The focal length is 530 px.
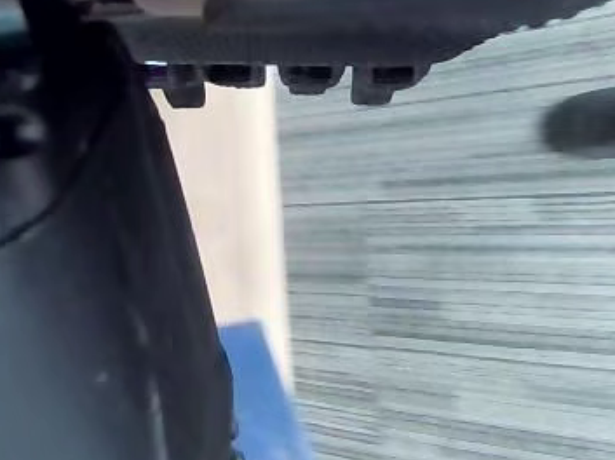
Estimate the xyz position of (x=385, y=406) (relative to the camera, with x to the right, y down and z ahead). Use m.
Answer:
(0.095, 0.222, 0.698)

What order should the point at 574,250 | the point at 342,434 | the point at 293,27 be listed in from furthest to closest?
the point at 342,434 > the point at 574,250 > the point at 293,27

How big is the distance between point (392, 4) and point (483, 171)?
1.979ft

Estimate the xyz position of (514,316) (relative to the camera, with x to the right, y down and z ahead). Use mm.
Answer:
(226, 95, 629)

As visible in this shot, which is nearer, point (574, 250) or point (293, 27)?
point (293, 27)

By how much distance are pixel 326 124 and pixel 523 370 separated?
0.37 metres

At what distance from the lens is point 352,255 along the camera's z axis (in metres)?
0.71

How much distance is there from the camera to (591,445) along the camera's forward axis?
60.7 centimetres

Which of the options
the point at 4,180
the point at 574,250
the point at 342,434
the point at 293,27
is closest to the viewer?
the point at 4,180

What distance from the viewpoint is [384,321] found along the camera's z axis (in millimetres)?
693

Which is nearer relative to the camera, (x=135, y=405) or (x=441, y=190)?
(x=135, y=405)

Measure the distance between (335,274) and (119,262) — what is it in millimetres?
666

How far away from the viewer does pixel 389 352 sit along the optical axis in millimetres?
693

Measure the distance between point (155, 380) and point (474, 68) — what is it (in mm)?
638

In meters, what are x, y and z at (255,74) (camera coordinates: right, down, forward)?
(-0.011, -0.032, 0.108)

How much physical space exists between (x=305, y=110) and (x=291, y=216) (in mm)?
149

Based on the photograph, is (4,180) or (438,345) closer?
(4,180)

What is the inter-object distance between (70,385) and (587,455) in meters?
0.67

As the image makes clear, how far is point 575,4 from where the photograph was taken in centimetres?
7.0

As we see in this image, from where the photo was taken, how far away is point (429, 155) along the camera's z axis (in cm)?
65.8

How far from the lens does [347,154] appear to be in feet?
2.31

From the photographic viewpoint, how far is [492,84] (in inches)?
24.66

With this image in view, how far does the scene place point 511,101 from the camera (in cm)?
61.9
